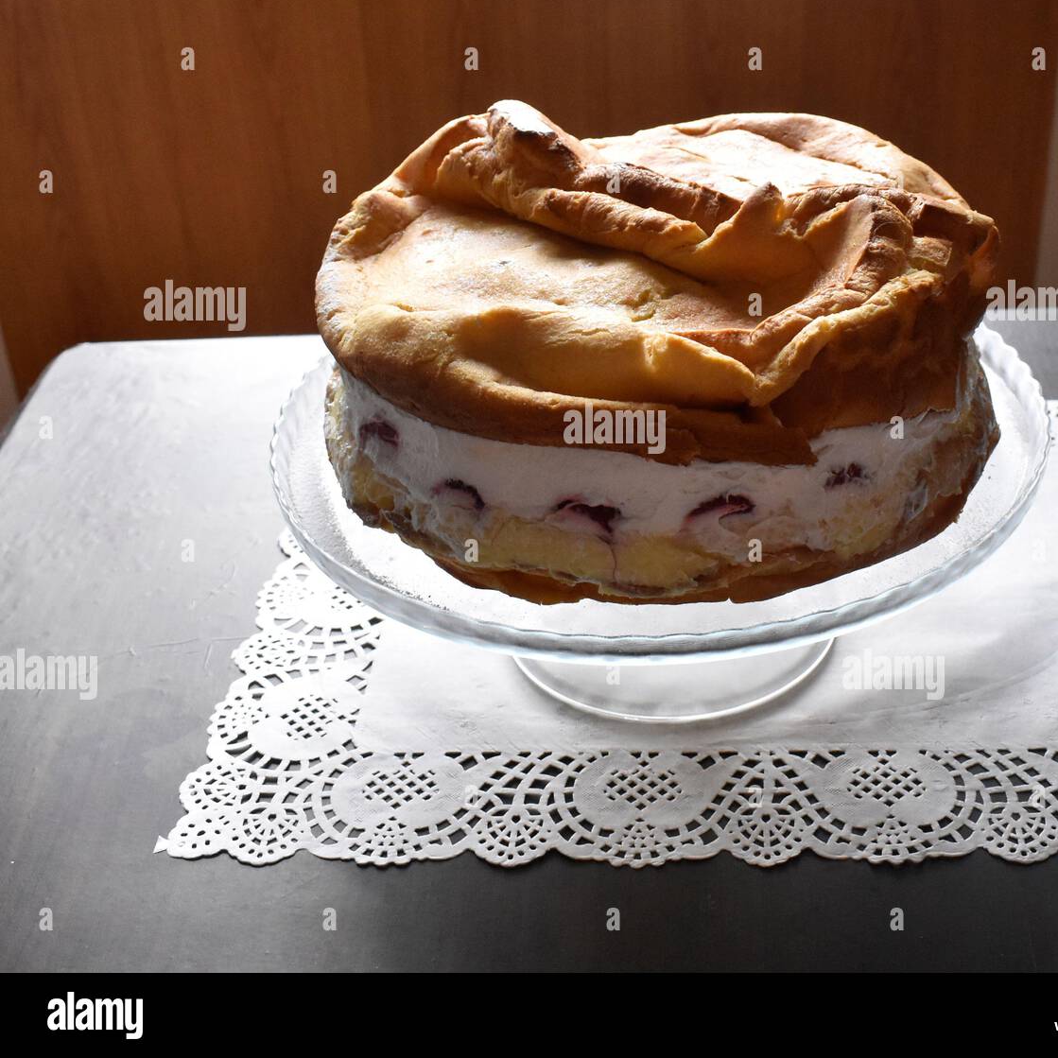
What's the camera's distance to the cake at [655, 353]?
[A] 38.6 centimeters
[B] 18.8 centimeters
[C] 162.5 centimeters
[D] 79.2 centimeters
[D]
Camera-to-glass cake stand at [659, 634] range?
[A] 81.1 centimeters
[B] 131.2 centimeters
[A]
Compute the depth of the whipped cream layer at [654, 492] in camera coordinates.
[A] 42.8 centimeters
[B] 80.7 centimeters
[B]
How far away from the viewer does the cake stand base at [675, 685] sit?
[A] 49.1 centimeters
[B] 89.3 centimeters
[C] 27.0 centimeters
[B]
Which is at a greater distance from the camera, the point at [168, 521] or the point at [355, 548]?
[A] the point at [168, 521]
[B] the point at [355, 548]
[A]
